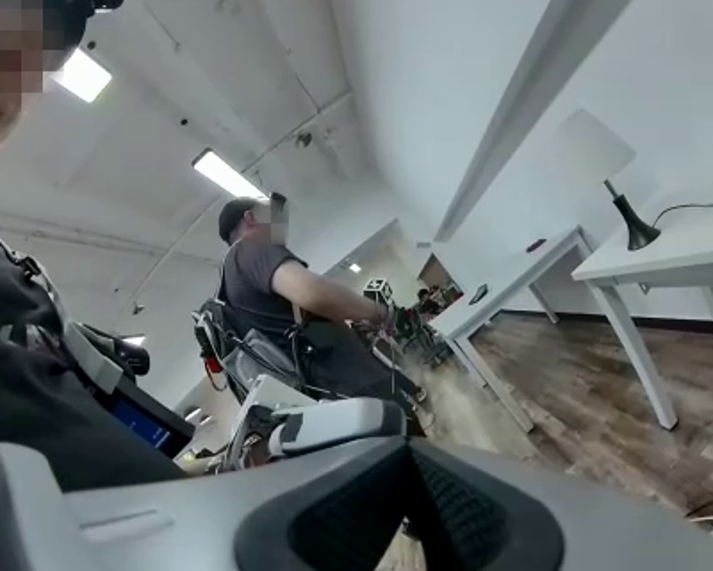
The scene depth at the surface at [637, 277] is 42 cm.
The scene depth at the surface at [184, 222] is 308 cm.
The scene depth at the surface at [173, 318] is 405 cm.
